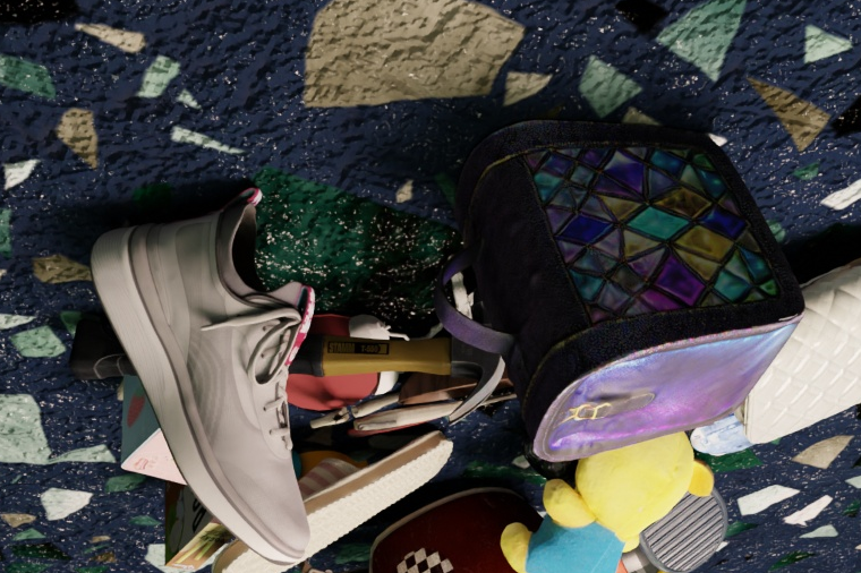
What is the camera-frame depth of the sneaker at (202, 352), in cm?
72.1
